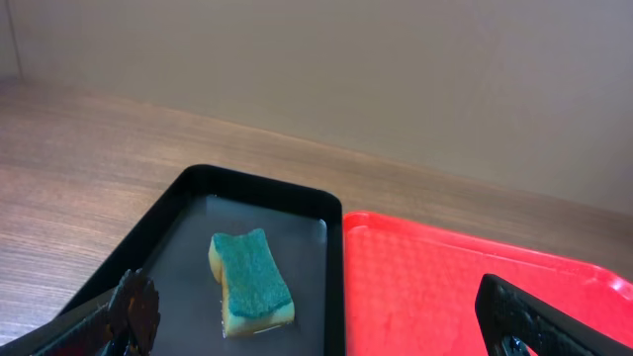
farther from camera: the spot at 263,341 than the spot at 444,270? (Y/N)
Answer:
N.
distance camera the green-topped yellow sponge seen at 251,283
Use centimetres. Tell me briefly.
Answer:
Around 26.6 cm.
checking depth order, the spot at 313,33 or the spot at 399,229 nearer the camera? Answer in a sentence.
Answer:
The spot at 399,229 is closer to the camera.
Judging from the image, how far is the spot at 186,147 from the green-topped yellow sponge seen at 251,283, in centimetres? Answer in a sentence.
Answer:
They're about 29.9 cm apart.
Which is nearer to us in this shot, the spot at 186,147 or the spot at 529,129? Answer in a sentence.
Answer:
The spot at 186,147 is nearer the lens.
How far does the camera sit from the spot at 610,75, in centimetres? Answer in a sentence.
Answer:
The depth is 54.8 cm.
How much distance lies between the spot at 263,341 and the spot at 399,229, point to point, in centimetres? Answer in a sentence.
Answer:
I get 23.1 cm.
